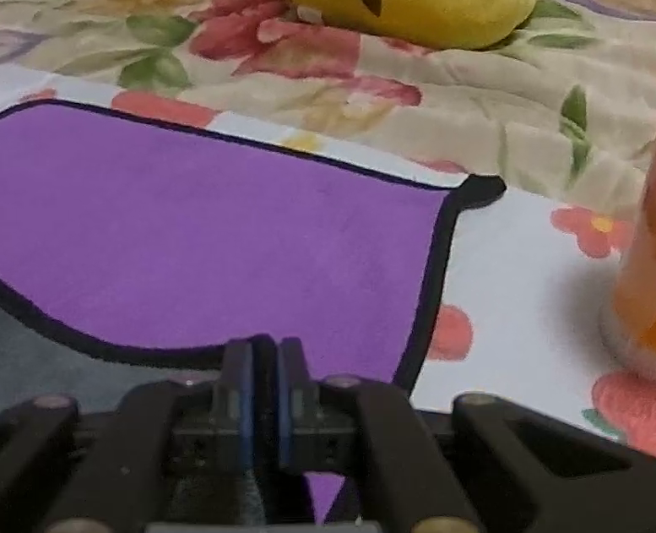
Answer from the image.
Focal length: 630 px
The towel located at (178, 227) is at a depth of twenty-nine centimetres.
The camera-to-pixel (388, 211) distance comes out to thirty-one centimetres.
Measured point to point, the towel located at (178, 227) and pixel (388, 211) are ten centimetres apart.
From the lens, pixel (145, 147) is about thirty-four centimetres away.
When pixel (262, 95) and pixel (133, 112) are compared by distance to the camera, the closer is pixel (133, 112).
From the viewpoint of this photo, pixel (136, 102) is thirty-eight centimetres away.
